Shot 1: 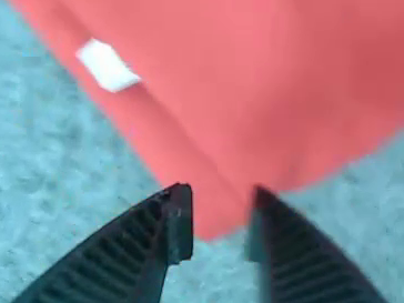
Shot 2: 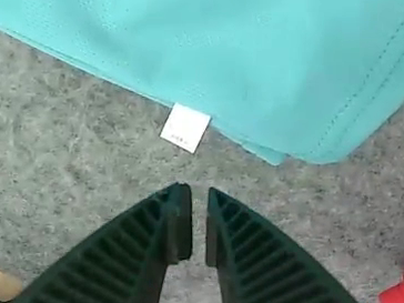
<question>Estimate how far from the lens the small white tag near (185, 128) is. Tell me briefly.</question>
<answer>Roughly 7.9 inches from the viewpoint.</answer>
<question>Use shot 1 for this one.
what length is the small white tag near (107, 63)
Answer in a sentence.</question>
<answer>That's around 0.8 inches.</answer>
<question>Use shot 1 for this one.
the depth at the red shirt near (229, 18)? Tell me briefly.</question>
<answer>Close to 6.7 inches.</answer>
